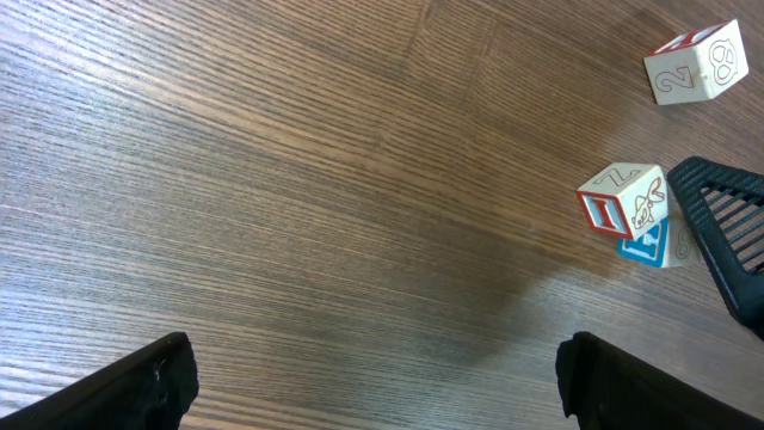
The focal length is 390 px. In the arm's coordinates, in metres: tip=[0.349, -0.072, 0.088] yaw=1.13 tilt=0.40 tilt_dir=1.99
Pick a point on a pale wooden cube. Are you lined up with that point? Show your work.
Pale wooden cube: at (696, 66)
Spot straight below the gripper: (325, 254)
Offset right in the picture ≈ 0.187 m
Offset up in the picture ≈ 0.095 m
Picture right, in the arm's axes = (cos(yaw), sin(yaw)) = (cos(1.13), sin(1.13)) = (0.427, 0.904)
Picture up, in the arm's axes = (-sin(yaw), cos(yaw)) = (-0.904, 0.427)
Move = offset right * picture right + offset up * picture up = 0.187 * (0.427, 0.904) + 0.095 * (-0.904, 0.427) = (-0.006, 0.210) m
Target = tip + move = (0.349, -0.072) + (-0.006, 0.210) = (0.343, 0.138) m
Length of the move = sqrt((-0.006)^2 + 0.210^2) = 0.210 m
Lined up (within 0.02 m)? 0.210 >= 0.02, so no
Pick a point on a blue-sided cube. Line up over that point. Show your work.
Blue-sided cube: at (642, 250)
Spot straight below the gripper: (325, 254)
Offset right in the picture ≈ 0.178 m
Offset up in the picture ≈ -0.004 m
Picture right, in the arm's axes = (cos(yaw), sin(yaw)) = (cos(1.13), sin(1.13)) = (0.427, 0.904)
Picture up, in the arm's axes = (-sin(yaw), cos(yaw)) = (-0.904, 0.427)
Move = offset right * picture right + offset up * picture up = 0.178 * (0.427, 0.904) + (-0.004) * (-0.904, 0.427) = (0.080, 0.159) m
Target = tip + move = (0.349, -0.072) + (0.080, 0.159) = (0.429, 0.087) m
Length of the move = sqrt(0.080^2 + 0.159^2) = 0.178 m
Lined up to begin with (within 0.02 m)? 0.178 >= 0.02, so no
